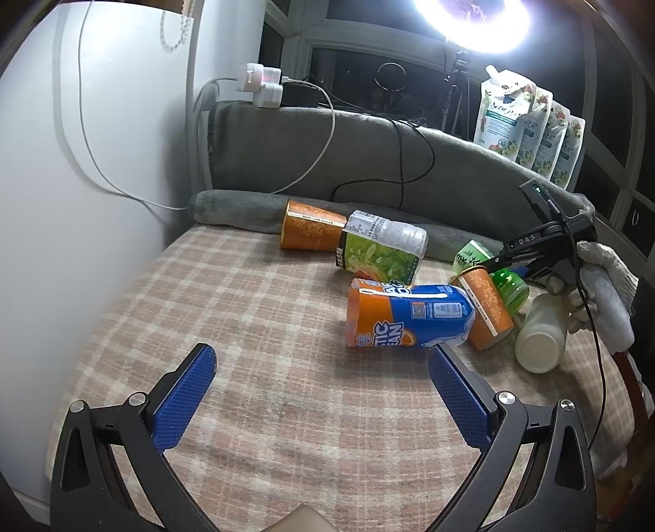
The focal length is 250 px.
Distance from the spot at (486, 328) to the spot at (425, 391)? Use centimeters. ~9.4 centimetres
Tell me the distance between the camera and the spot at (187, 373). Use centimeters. Looks like 8.0 centimetres.
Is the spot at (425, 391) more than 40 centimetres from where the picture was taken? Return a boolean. false
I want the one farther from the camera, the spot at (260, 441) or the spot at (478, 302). The more distant is the spot at (478, 302).
